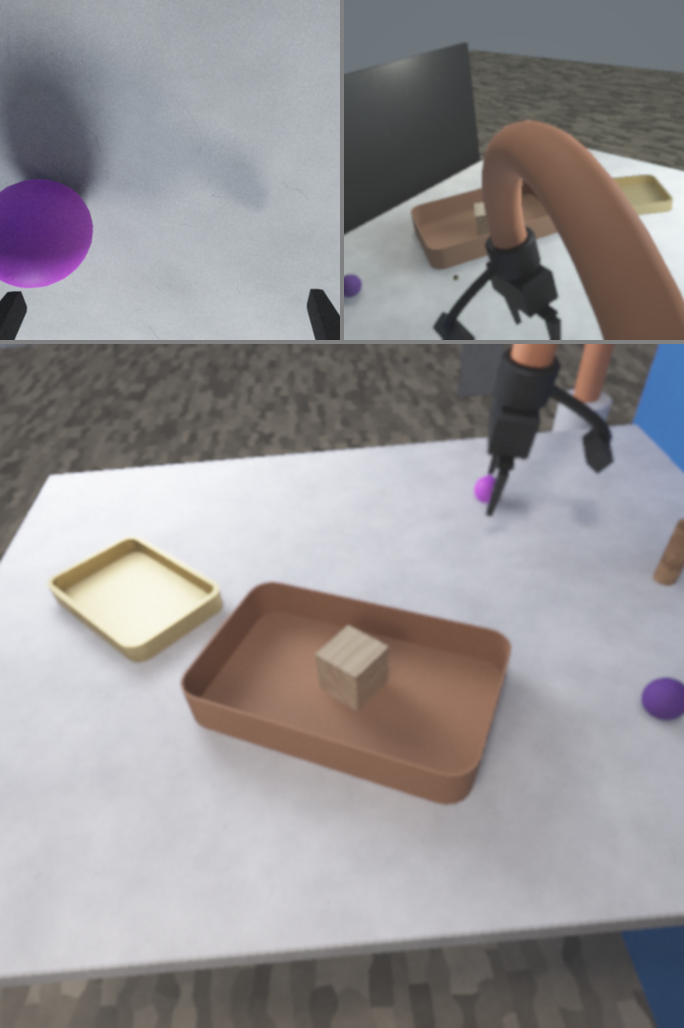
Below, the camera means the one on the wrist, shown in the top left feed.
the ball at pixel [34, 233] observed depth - 12.5 cm
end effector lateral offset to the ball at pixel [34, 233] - 4.3 cm to the left
